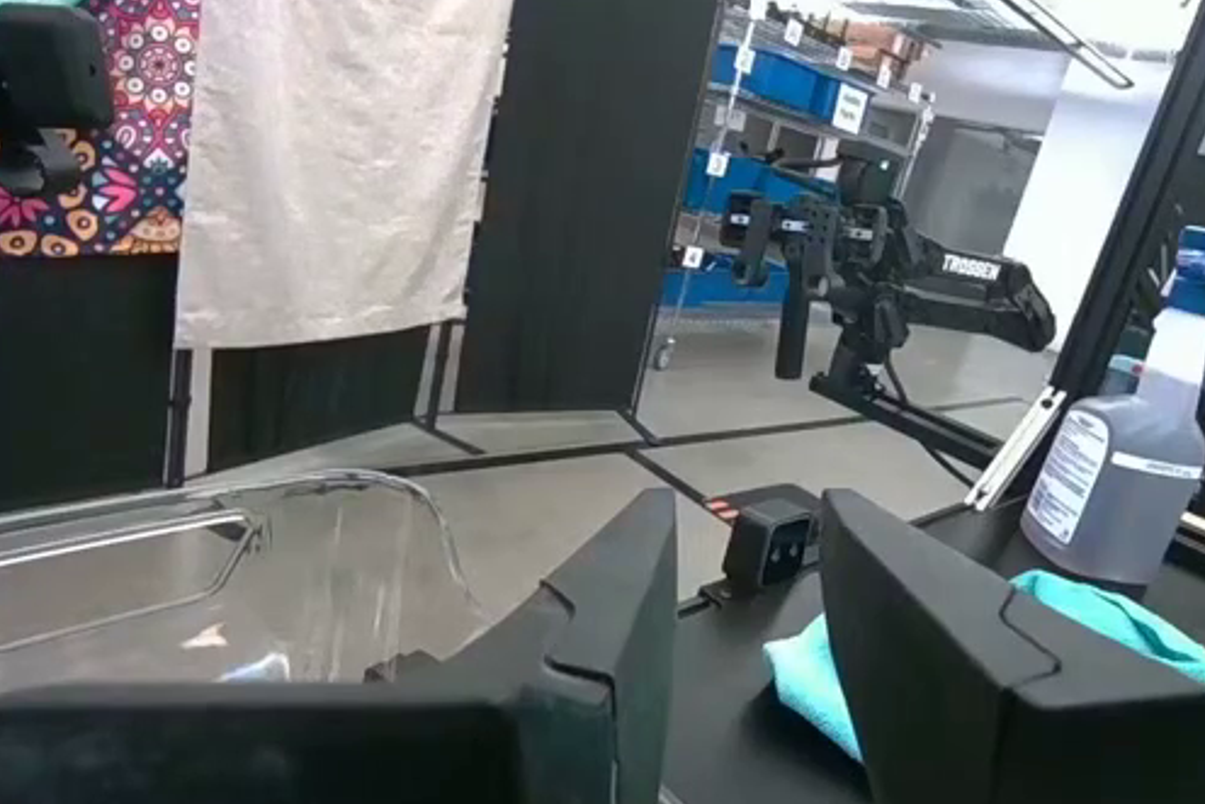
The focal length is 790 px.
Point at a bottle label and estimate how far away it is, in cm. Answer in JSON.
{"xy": [1065, 487], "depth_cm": 62.4}
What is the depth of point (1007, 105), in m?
4.682
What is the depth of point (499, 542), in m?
2.074
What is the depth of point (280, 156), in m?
1.789
